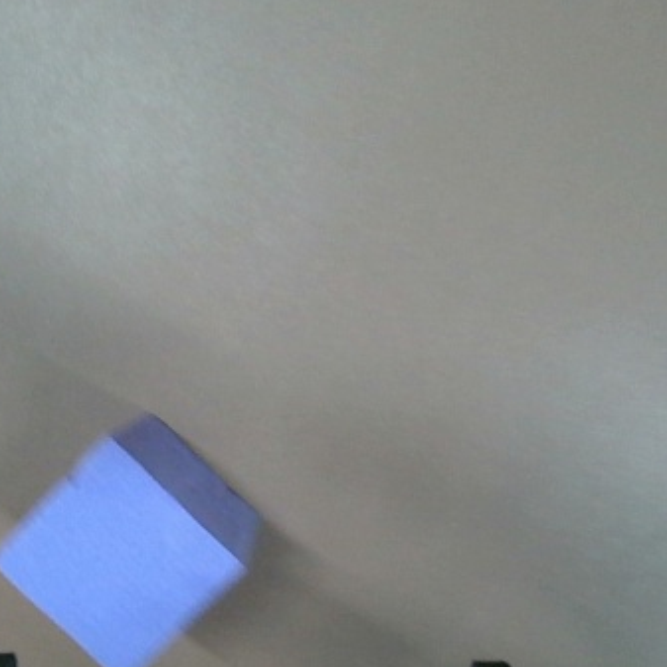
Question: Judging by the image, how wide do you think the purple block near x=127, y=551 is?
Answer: 8.0 cm

